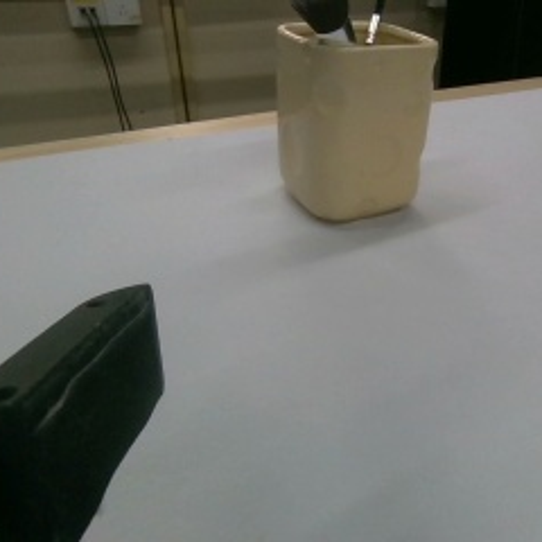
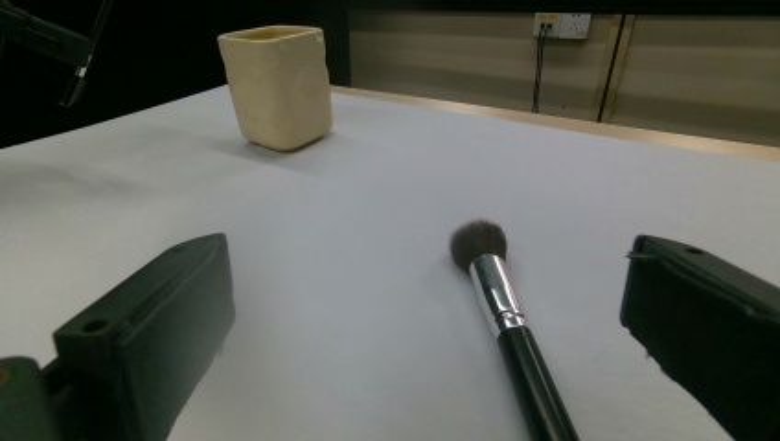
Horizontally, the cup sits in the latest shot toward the left.
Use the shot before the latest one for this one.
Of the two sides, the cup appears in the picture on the right.
